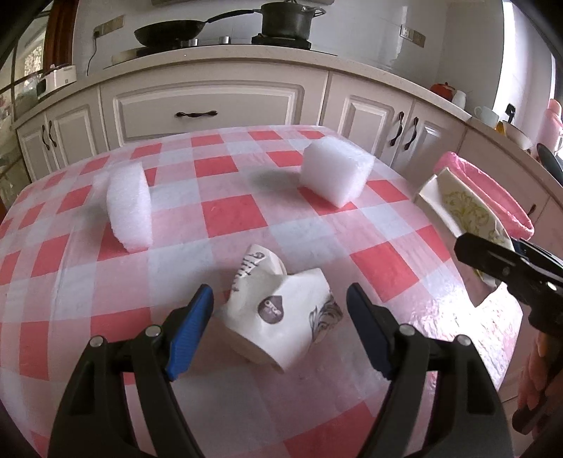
Looking through the camera, the checked table at (x=229, y=218) is about 20.7 cm away.
Between the brown logo at (x=278, y=317) and the spot at pixel (x=375, y=142), the nearer to the camera turns out to be the brown logo at (x=278, y=317).
From the lens, the spot at pixel (x=265, y=50) is about 40.7 cm away.
In this image, the depth of the spot at pixel (x=399, y=151) is roughly 63.6 cm.
Of the pair the spot at pixel (x=167, y=299) and the spot at pixel (x=140, y=257), the one farther out is the spot at pixel (x=140, y=257).
The distance separating the brown logo at (x=278, y=317) and the spot at pixel (x=167, y=299) is roughly 9.3 cm.
The actual distance between the checked table at (x=229, y=218) and the spot at pixel (x=140, y=257) is close to 9.2 cm.
